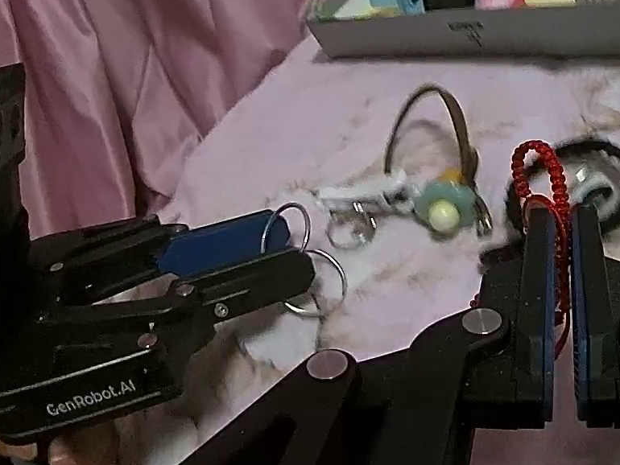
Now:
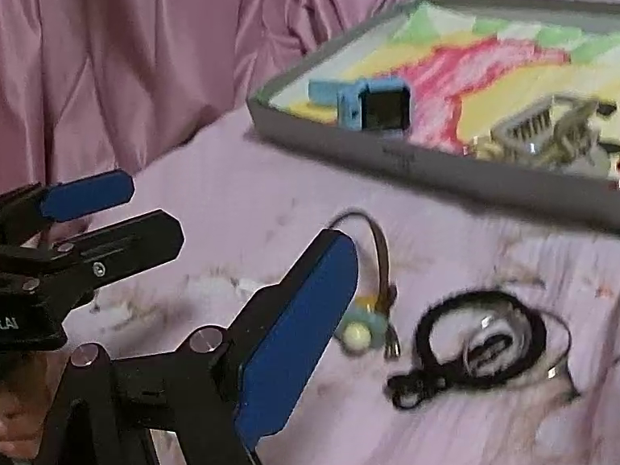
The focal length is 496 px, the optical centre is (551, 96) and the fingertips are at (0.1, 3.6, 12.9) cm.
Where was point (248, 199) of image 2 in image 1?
[320, 111]
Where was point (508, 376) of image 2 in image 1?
[610, 227]
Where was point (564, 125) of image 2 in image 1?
out of view
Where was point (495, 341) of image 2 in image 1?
[593, 196]
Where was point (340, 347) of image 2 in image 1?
[427, 232]
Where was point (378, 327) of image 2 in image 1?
[464, 201]
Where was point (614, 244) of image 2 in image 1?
out of view
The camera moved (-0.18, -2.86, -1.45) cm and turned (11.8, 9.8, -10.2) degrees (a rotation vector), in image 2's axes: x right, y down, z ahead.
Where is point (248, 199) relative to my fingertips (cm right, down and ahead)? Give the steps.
In image 1: (320, 111)
Lens distortion: too large to triangulate
Estimated depth ~ 26.1 cm
Right of the camera ~ -18.8 cm
Down from the camera ~ 6.4 cm
Offset = (right, down, depth) - fingertips = (-18.8, 6.4, 26.1) - (0.1, 3.6, 12.9) = (-18.9, 2.8, 13.2) cm
If I closed now, would that point be between the fingertips? no
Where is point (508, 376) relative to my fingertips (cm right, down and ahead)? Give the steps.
In image 1: (610, 227)
Lens distortion: too large to triangulate
Estimated depth ~ 16.2 cm
Right of the camera ~ -1.6 cm
Down from the camera ~ 10.4 cm
Offset = (right, down, depth) - fingertips = (-1.6, 10.4, 16.2) - (0.1, 3.6, 12.9) = (-1.7, 6.8, 3.3) cm
If I closed now, would that point be between the fingertips? no
